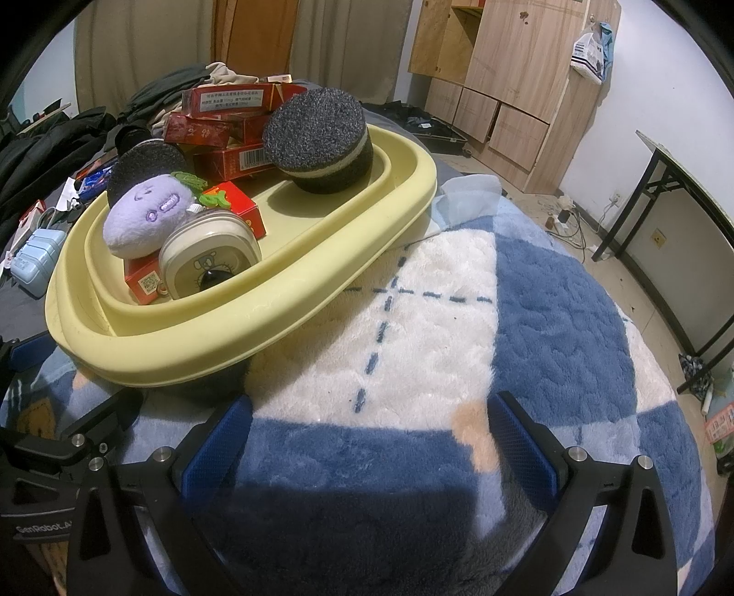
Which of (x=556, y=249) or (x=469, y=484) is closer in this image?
(x=469, y=484)

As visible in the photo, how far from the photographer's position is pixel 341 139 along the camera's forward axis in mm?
160

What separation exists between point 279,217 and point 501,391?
16.7 centimetres

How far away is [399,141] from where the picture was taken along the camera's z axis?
0.191 m

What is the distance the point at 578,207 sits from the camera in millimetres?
1387

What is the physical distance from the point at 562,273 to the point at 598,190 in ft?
6.083

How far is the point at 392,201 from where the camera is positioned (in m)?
0.134

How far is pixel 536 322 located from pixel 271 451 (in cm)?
14.1

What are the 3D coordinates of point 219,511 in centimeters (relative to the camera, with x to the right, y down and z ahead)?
(-5.5, 7.3, 7.6)

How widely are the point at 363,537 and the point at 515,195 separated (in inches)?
66.34

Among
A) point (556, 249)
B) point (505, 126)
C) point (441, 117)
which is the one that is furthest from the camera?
point (441, 117)

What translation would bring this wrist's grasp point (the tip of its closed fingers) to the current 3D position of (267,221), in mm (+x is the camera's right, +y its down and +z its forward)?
(-68, -99, 45)

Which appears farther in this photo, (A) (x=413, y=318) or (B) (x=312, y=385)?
(A) (x=413, y=318)

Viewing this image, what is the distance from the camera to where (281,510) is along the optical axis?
0.267ft

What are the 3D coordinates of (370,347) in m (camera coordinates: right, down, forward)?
(0.001, 0.014, 0.123)

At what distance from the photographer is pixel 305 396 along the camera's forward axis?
10.9cm

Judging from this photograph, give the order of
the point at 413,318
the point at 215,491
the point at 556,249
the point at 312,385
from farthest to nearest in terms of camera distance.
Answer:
the point at 556,249, the point at 413,318, the point at 312,385, the point at 215,491

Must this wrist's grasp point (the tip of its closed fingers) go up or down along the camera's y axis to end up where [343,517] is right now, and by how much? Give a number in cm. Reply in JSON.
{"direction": "down", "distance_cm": 3.5}

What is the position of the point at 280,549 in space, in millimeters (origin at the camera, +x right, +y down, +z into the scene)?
(-31, 82, 71)

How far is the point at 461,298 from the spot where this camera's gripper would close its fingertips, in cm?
6.6

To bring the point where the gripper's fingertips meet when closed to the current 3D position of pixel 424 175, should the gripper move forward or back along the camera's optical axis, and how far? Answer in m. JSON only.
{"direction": "forward", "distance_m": 0.026}

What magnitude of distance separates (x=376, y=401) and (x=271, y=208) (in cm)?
15.1

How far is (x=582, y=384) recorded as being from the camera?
0.114 m

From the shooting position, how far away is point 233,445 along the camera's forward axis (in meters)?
0.084

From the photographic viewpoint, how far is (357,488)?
0.088 m

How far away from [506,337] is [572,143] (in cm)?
191.9

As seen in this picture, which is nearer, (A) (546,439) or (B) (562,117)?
(A) (546,439)
